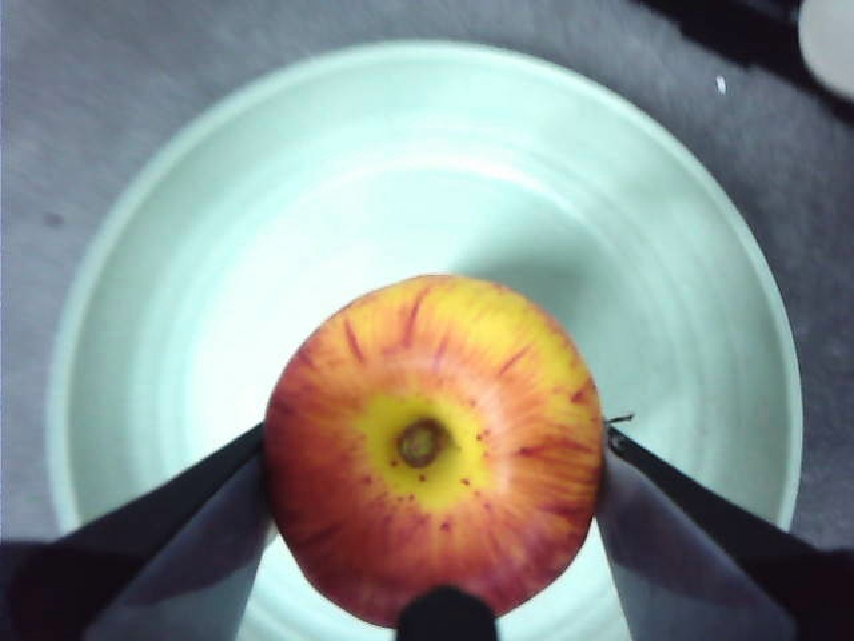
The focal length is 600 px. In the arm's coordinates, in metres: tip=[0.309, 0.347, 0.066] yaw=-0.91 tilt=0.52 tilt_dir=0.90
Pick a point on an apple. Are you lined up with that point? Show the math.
Apple: pixel (434, 448)
Going straight down, the gripper lands at: (437, 434)
Offset right in the picture ≈ 0.003 m
Offset up in the picture ≈ -0.001 m
Picture right, in the arm's axes = (cos(yaw), sin(yaw)) = (cos(-0.91), sin(-0.91)) = (0.614, -0.790)
Picture up, in the arm's axes = (-sin(yaw), cos(yaw)) = (0.790, 0.614)
Move = offset right * picture right + offset up * picture up = 0.003 * (0.614, -0.790) + (-0.001) * (0.790, 0.614) = (0.001, -0.003) m
Goal = tip + move = (0.309, 0.347) + (0.001, -0.003) = (0.310, 0.344) m
Length of the move = sqrt(0.001^2 + (-0.003)^2) = 0.003 m
Lined up (within 0.02 m)? 0.003 < 0.02, so yes
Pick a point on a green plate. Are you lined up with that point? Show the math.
Green plate: pixel (400, 174)
Going straight down, the gripper lands at: (437, 434)
Offset right in the picture ≈ -0.017 m
Offset up in the picture ≈ 0.076 m
Picture right, in the arm's axes = (cos(yaw), sin(yaw)) = (cos(-0.91), sin(-0.91)) = (0.614, -0.790)
Picture up, in the arm's axes = (-sin(yaw), cos(yaw)) = (0.790, 0.614)
Move = offset right * picture right + offset up * picture up = -0.017 * (0.614, -0.790) + 0.076 * (0.790, 0.614) = (0.050, 0.060) m
Goal = tip + move = (0.309, 0.347) + (0.050, 0.060) = (0.359, 0.407) m
Length of the move = sqrt(0.050^2 + 0.060^2) = 0.078 m
Lined up (within 0.02 m)? 0.078 >= 0.02, so no
